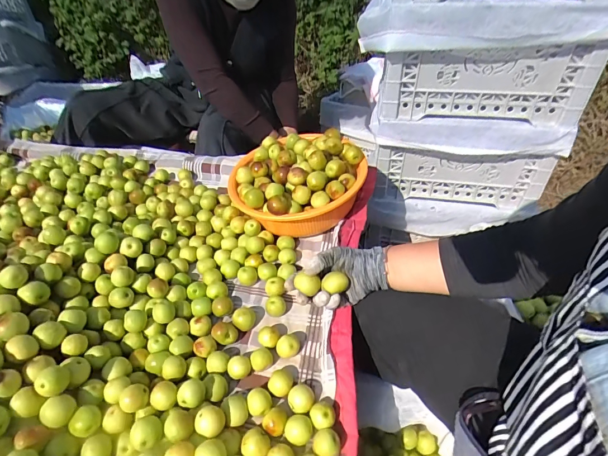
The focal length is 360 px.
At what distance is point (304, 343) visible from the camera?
53.1cm

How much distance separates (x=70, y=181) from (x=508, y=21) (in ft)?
3.02

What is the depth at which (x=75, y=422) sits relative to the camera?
1.347 ft

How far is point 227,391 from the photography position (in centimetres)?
47.2

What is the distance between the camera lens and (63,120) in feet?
3.50

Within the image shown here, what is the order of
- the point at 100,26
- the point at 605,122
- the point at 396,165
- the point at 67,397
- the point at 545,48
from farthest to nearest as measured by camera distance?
the point at 100,26
the point at 605,122
the point at 396,165
the point at 545,48
the point at 67,397

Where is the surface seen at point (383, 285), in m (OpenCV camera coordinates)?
(0.110, 0.080, 0.497)

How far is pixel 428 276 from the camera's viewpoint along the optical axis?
1.531 ft

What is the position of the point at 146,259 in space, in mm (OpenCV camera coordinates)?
(-264, 52, 598)

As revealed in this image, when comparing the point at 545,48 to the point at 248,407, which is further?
the point at 545,48

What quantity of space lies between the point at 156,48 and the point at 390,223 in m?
1.90

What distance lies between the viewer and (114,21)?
1.96 m

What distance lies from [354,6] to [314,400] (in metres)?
2.12

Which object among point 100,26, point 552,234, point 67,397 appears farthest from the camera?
point 100,26

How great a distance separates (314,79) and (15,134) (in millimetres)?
1320

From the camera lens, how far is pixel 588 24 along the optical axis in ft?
2.09

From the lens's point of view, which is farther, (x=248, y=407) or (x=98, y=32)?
(x=98, y=32)

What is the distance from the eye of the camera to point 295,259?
63.5cm

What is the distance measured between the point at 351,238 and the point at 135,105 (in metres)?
0.83

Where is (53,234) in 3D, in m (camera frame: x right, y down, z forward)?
(-0.430, 0.012, 0.614)

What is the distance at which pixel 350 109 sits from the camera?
1.47 meters

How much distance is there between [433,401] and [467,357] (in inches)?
2.98

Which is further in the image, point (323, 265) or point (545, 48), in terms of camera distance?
point (545, 48)
